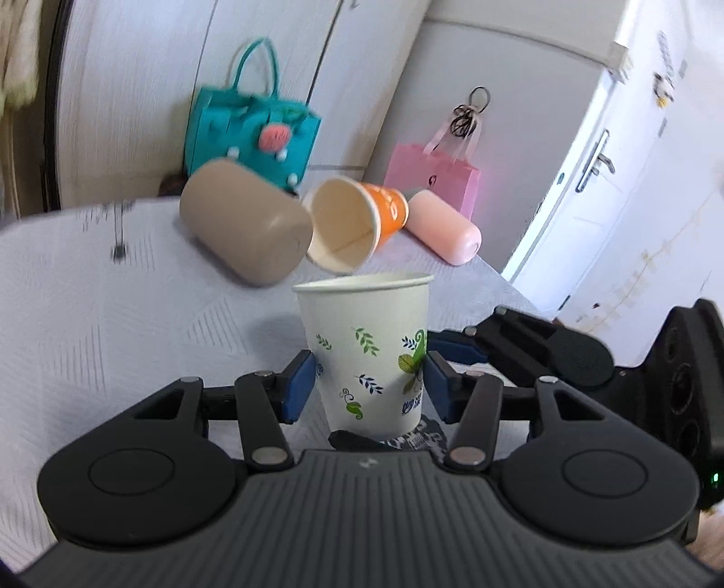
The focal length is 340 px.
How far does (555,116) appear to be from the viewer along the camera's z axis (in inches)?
28.26

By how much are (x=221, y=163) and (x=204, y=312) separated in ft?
0.42

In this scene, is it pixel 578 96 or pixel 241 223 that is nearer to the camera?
pixel 241 223

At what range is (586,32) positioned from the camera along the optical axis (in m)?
0.57

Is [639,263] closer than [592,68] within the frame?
No

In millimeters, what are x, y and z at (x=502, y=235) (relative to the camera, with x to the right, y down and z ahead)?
(389, -127, 907)

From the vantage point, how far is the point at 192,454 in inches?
2.19

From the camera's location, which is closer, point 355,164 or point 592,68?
point 592,68

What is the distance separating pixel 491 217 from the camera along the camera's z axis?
923mm

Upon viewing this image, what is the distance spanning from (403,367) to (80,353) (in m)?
0.20

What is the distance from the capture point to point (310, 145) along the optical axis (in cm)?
78.6

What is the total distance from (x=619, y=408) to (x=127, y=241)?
0.38 meters

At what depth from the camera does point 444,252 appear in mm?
419

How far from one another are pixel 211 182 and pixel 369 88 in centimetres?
97.1

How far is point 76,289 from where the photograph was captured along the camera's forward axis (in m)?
0.18

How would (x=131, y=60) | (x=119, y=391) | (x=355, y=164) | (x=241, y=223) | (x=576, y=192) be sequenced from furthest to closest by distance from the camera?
(x=355, y=164)
(x=576, y=192)
(x=131, y=60)
(x=241, y=223)
(x=119, y=391)

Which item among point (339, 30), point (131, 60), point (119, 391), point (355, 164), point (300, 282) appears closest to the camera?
point (119, 391)

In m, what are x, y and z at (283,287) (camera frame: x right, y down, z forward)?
(-0.070, 0.006, 0.280)

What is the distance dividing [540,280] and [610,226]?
59.8 centimetres

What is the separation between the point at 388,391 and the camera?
0.14m

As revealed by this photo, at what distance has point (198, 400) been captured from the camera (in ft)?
0.26

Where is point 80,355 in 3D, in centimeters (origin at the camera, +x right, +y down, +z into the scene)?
(-18.1, 4.8, 15.2)

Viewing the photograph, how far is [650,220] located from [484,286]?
152.7 centimetres
